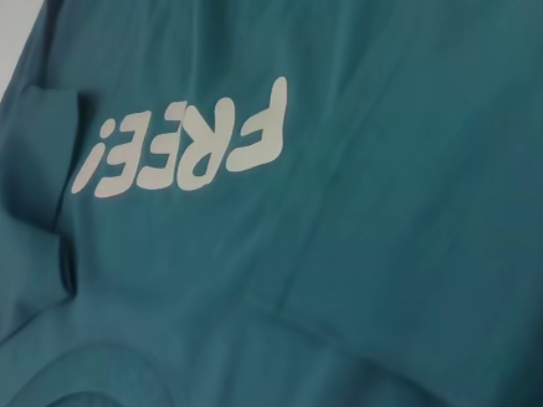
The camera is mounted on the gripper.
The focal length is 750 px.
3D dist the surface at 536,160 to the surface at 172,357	184 mm.
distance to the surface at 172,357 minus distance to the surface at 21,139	-176 mm.
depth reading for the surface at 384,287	274 mm.
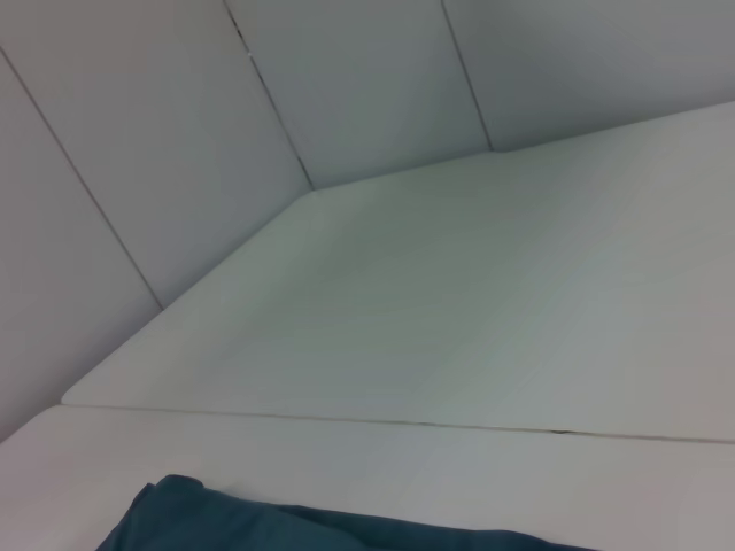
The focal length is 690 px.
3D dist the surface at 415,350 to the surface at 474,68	529 mm.
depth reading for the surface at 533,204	822 mm.
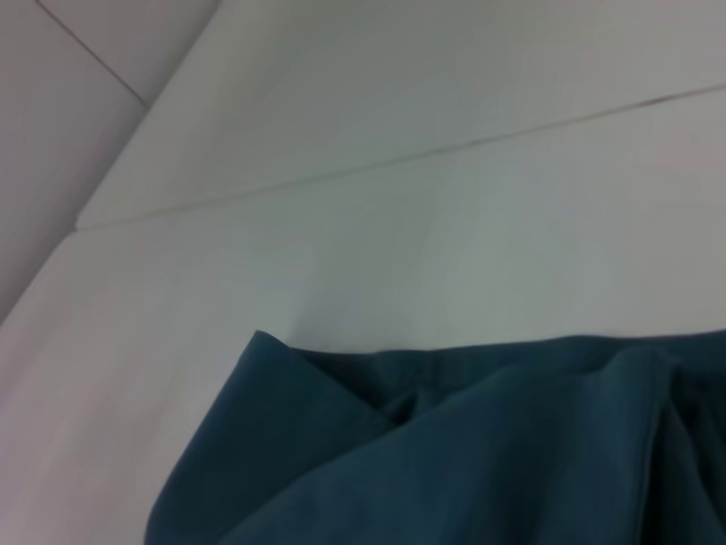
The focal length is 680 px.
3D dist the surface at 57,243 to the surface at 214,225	376 mm.
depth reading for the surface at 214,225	611 mm.
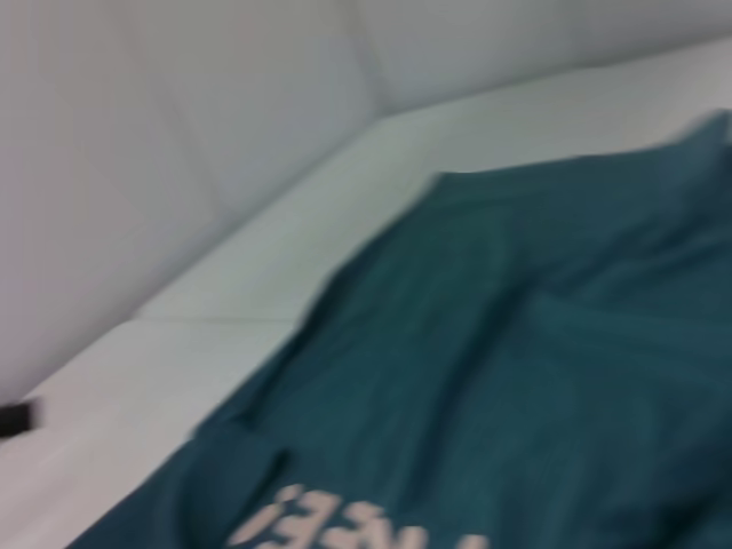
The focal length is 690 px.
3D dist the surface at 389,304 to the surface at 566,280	164 mm.
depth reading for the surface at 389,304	619 mm.
